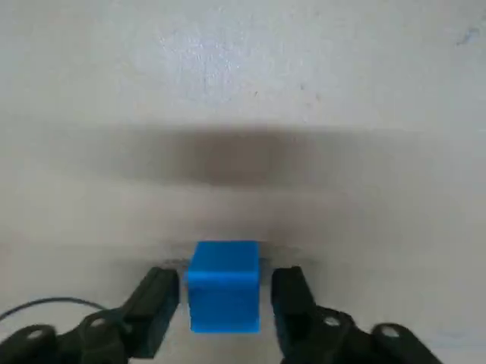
**I'm curious how wide the blue magnetic block is.
Options: 0.070m | 0.034m**
0.034m

**depth of the blue magnetic block
Options: 0.479m | 0.885m | 0.259m | 0.140m**
0.140m

